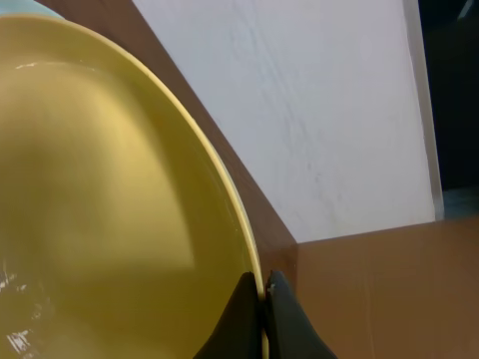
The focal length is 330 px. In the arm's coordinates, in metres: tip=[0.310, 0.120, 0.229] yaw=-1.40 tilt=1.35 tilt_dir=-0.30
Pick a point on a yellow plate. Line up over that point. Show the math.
Yellow plate: at (95, 242)
Going straight down, the gripper lands at: (20, 327)
Offset right in the picture ≈ -0.009 m, ignoring height (the point only appears right of the landing spot because of the viewpoint)
Offset up in the picture ≈ 0.027 m
Picture right, in the arm's axes = (cos(yaw), sin(yaw)) = (cos(-1.40), sin(-1.40)) = (0.170, -0.985)
Picture up, in the arm's axes = (-sin(yaw), cos(yaw)) = (0.985, 0.170)
Move = offset right × picture right + offset up × picture up = -0.009 × (0.170, -0.985) + 0.027 × (0.985, 0.170) = (0.025, 0.013) m
New position = tip + move = (0.310, 0.120) + (0.025, 0.013) = (0.335, 0.133) m
Length of the move = √(0.025² + 0.013²) = 0.028 m
Lined up before moving (within 0.02 m)? 0.028 ≥ 0.02, so no
